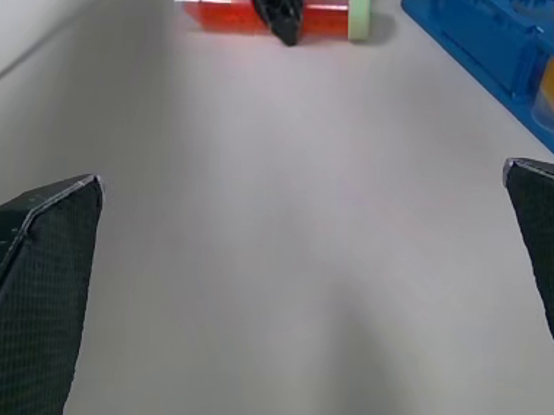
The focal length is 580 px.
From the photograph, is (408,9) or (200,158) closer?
(200,158)

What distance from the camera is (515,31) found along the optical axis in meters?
0.271

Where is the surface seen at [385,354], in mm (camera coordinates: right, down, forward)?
(34, 46, 189)

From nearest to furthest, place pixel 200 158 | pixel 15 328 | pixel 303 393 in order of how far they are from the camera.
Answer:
pixel 15 328 → pixel 303 393 → pixel 200 158

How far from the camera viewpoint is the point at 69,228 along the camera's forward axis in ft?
0.274

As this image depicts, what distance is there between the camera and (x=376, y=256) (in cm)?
21.6

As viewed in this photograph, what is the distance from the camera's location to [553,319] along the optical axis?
92mm

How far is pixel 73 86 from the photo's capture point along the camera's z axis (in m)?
0.288

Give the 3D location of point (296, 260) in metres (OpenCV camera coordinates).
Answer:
(0.007, 0.019, 0.215)

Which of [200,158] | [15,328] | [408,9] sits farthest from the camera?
[408,9]

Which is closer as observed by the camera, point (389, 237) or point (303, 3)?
point (389, 237)

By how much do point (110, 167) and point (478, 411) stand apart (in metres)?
0.167

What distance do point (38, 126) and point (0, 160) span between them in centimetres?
2.5

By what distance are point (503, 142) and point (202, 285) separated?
14.9cm

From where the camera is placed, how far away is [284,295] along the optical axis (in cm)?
20.4

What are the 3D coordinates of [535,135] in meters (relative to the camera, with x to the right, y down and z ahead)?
(0.116, -0.033, 0.266)

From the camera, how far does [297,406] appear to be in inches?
6.97

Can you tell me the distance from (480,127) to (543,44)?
45 mm

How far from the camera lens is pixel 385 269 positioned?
0.212 metres

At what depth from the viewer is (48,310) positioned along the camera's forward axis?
7.5 centimetres

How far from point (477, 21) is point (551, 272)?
0.803ft

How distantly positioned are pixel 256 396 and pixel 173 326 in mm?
36

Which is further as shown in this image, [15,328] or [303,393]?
[303,393]
